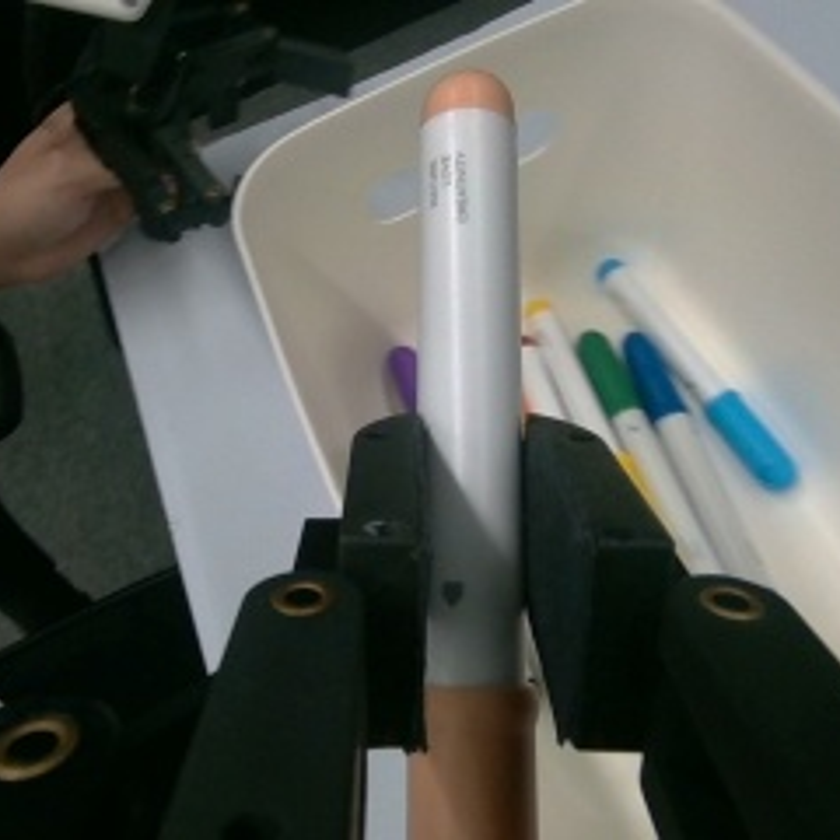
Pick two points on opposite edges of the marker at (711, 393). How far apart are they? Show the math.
True span ≈ 13.2 cm
Opposite edges: (602, 262), (788, 485)
Span in the image = √((788 − 602)² + (485 − 262)²) = 290 px
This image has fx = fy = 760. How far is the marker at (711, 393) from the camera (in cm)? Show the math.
Distance from the camera = focal length × true span / span in the image = 760 × 13.2 / 290 = 34.6 cm
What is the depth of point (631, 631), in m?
0.072
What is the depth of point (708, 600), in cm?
6.8
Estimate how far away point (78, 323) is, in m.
1.334
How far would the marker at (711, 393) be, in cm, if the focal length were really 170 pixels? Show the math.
Distance from the camera = focal length × true span / span in the image = 170 × 13.2 / 290 = 7.7 cm
